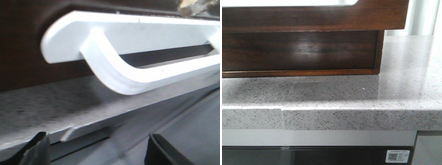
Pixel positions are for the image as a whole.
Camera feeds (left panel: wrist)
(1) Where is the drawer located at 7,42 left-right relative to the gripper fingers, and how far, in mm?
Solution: 35 left
